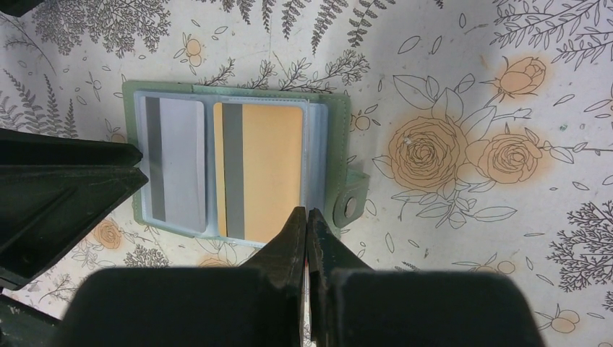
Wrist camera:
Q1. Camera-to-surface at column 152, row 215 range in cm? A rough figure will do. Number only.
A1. 22

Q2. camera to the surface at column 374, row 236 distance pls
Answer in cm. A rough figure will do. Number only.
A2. 19

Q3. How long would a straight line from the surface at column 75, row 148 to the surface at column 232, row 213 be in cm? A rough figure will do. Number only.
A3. 11

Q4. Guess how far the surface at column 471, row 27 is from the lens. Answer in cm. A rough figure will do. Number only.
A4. 15

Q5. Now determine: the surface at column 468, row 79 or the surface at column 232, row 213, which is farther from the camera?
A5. surface at column 232, row 213

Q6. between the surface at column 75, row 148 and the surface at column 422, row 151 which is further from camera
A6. surface at column 75, row 148

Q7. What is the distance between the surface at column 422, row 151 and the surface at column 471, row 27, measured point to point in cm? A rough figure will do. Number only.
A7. 6

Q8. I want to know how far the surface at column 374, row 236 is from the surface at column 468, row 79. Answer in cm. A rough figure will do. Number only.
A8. 10

